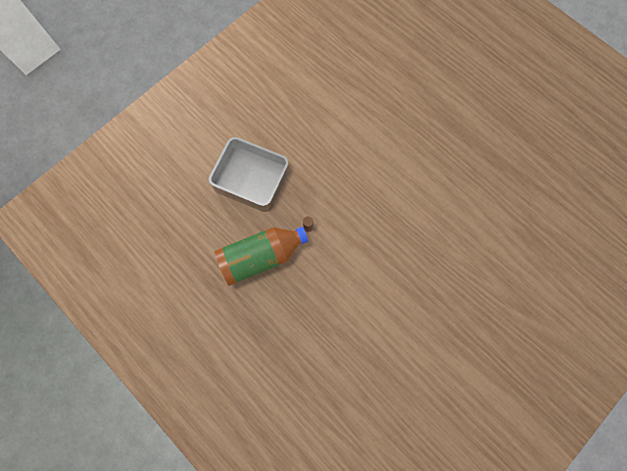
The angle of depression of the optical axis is 75 degrees.
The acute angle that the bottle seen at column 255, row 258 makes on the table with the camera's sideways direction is 23 degrees.
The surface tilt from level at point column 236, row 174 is 0 degrees.
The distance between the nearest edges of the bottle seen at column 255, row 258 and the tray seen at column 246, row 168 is 5 centimetres.
